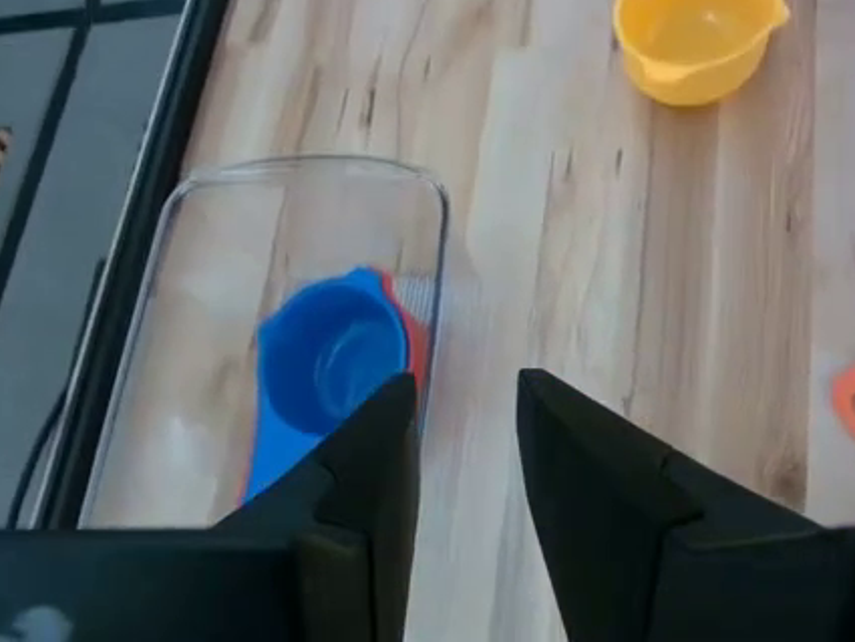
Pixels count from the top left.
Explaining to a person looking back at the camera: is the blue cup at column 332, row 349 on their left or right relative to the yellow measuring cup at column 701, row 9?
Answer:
Right
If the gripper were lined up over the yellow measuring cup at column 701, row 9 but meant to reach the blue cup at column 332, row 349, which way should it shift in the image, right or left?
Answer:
Left
